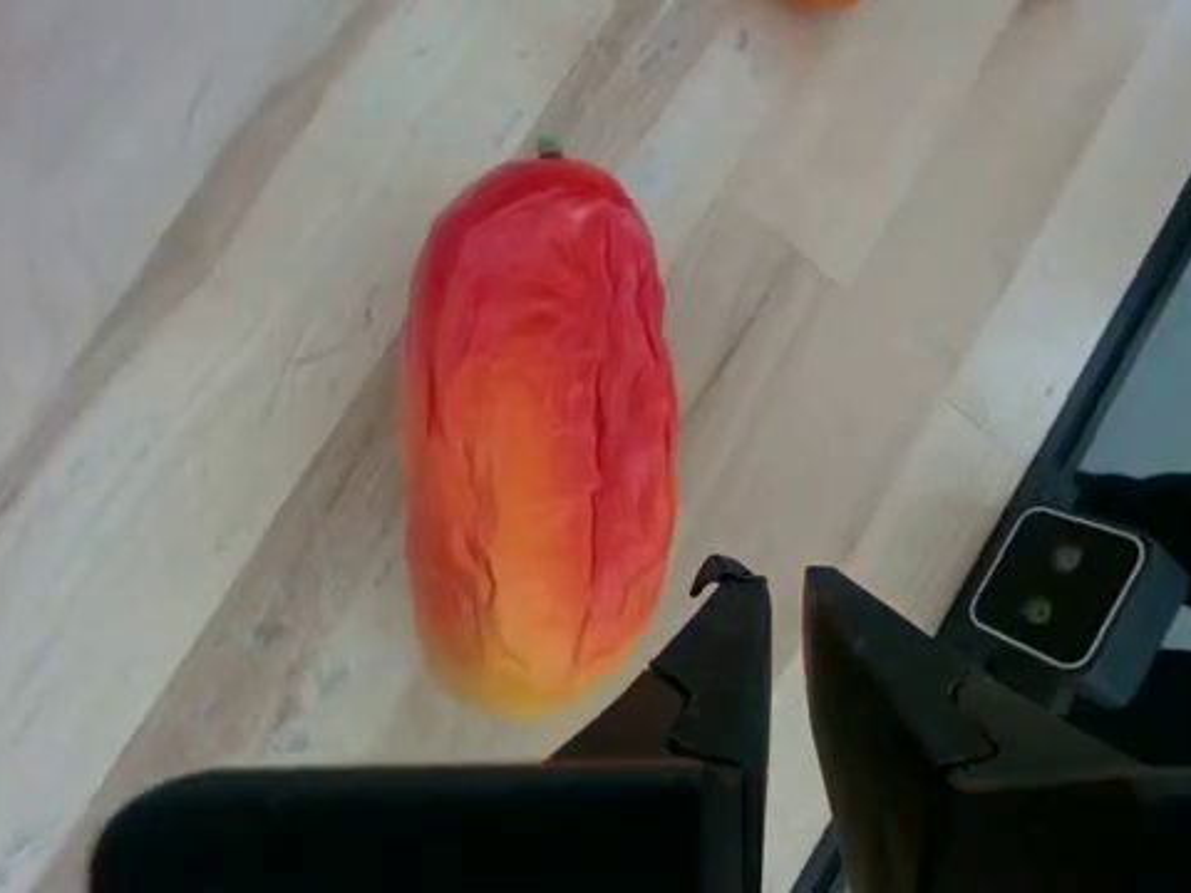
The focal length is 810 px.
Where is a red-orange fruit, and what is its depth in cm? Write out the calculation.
Position in the image: (542, 467)
Edge pixels: (539, 155), (539, 710)
Size in pixels = 710 − 155 = 555 px
Physical size ≈ 10.6 cm
Depth = focal length × physical size ÷ size in pixels = 810 × 10.6 ÷ 555 = 15.5 cm
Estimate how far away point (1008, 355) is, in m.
0.252
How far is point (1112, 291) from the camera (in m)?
0.265
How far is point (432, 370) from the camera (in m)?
0.142
